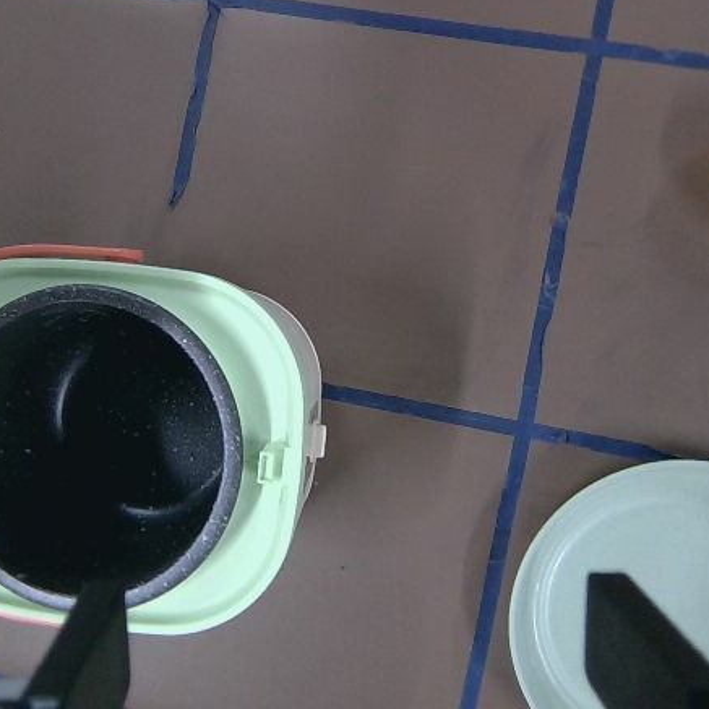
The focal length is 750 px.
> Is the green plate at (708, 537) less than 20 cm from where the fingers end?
No
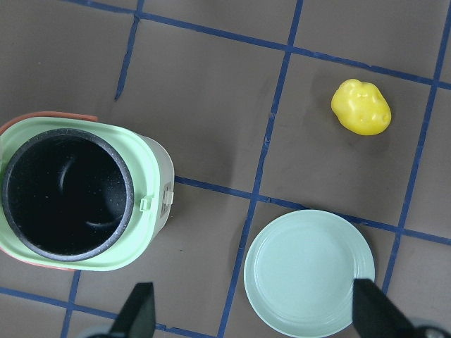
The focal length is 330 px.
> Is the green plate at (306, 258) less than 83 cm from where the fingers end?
Yes
